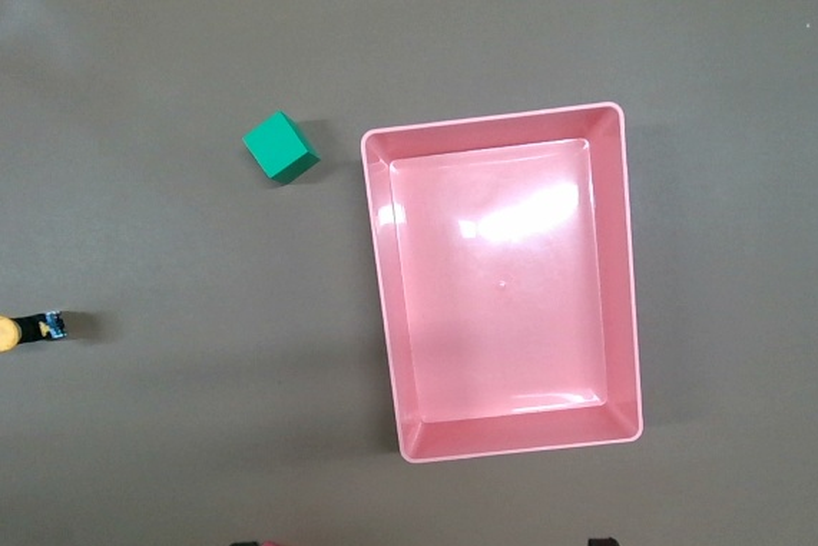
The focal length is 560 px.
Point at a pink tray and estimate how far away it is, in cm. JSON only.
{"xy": [502, 214], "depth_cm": 60.7}
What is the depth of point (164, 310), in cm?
63.3
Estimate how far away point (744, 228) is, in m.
0.604
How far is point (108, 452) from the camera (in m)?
0.662
